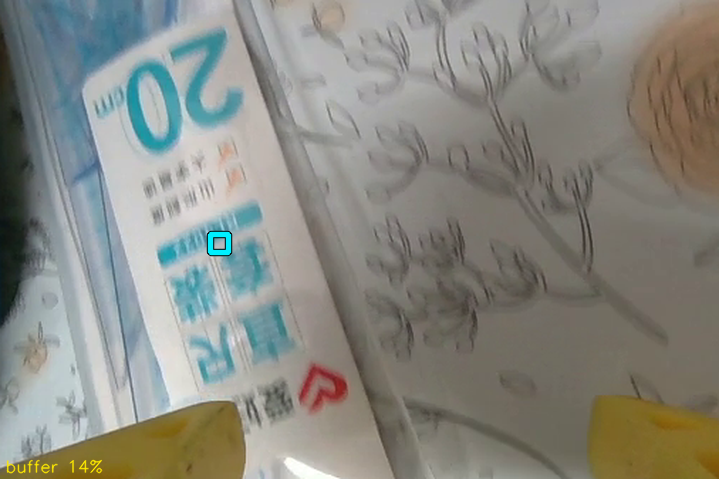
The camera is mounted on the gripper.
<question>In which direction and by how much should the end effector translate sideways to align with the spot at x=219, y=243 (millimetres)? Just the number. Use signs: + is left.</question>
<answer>+48</answer>
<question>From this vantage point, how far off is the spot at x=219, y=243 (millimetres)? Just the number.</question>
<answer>138</answer>
